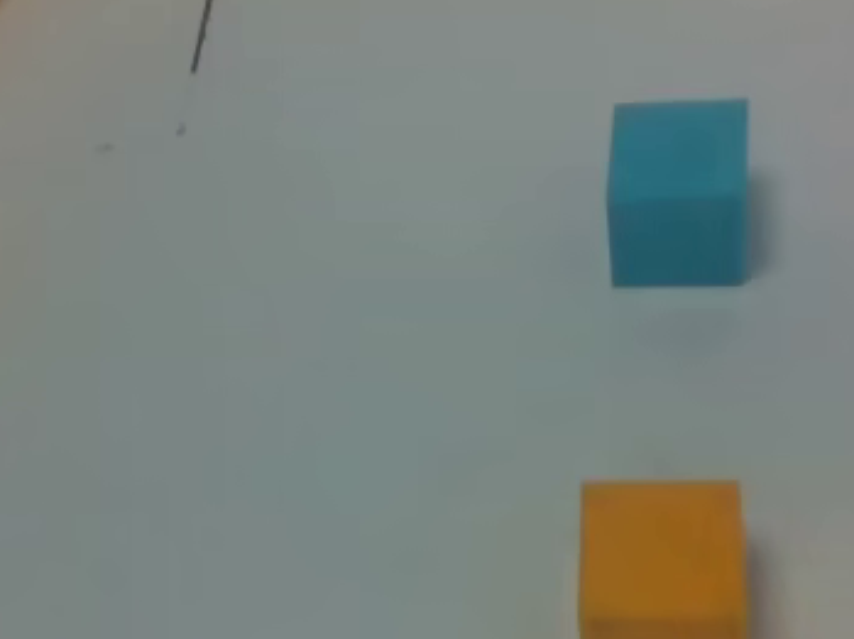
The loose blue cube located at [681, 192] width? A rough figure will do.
40 mm

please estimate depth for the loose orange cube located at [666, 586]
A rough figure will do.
I'd estimate 359 mm.

